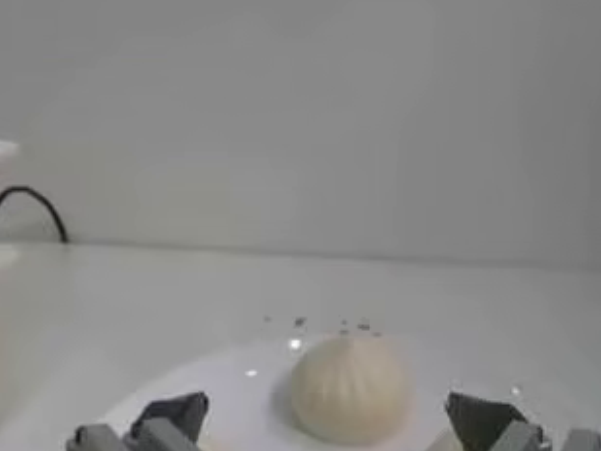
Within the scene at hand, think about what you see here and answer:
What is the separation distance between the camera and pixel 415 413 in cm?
43.0

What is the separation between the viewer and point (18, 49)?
664mm

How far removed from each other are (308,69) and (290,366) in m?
0.305

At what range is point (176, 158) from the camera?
679mm

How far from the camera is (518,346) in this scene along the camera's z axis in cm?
52.1

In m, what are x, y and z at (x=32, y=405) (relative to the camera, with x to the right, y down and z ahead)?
(-0.189, 0.127, 0.445)

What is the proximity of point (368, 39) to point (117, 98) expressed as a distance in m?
0.259

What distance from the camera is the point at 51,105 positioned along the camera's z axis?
67.7cm

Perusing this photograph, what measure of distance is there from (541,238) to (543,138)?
105 millimetres

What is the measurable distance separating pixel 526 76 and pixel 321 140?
205 millimetres

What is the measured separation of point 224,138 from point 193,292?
6.37 inches

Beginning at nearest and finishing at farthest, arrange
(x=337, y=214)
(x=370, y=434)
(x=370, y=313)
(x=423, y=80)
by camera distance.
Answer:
(x=370, y=434), (x=370, y=313), (x=423, y=80), (x=337, y=214)

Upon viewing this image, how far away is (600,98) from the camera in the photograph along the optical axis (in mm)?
624

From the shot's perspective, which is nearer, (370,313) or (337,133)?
(370,313)

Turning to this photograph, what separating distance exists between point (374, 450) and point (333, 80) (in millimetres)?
369

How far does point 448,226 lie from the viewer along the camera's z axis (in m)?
0.679

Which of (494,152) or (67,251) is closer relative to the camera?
(494,152)

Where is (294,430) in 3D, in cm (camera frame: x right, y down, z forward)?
(-0.4, 13.3, 41.0)

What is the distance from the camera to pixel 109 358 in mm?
505

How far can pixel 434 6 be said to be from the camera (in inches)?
23.84

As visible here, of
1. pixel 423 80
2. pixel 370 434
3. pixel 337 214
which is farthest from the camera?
pixel 337 214

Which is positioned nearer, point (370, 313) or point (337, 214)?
point (370, 313)

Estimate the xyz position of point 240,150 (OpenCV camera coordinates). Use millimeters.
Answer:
(-62, -76, 668)
